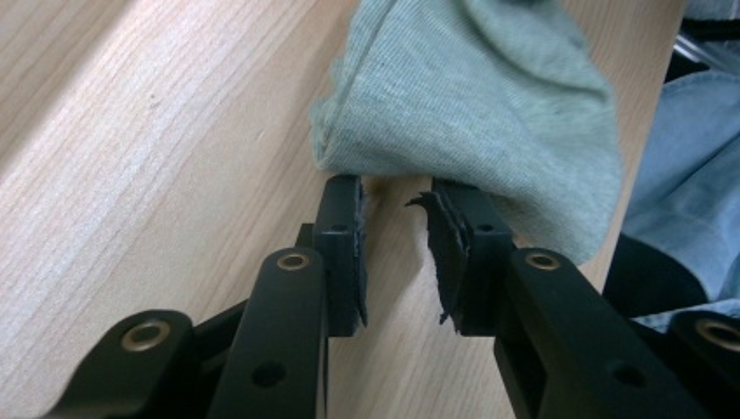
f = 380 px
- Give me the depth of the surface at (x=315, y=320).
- The camera is 6.0 cm from the surface at (x=315, y=320).
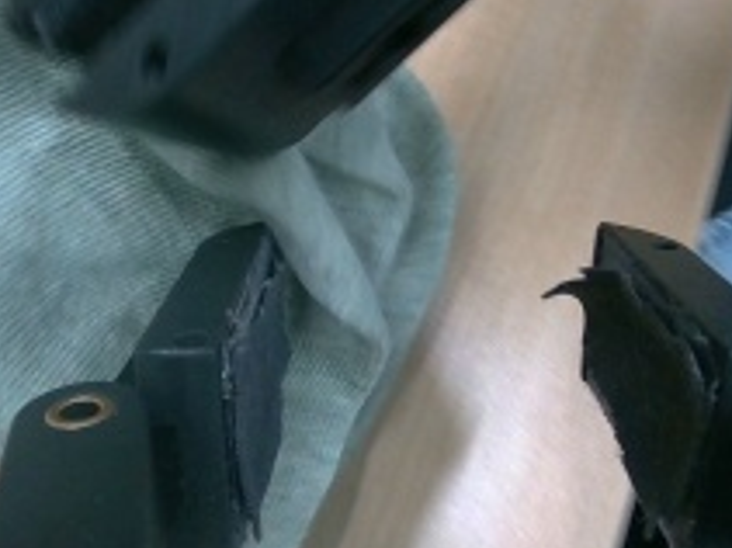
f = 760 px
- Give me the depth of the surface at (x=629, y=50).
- The camera is 16.1 cm from the surface at (x=629, y=50).
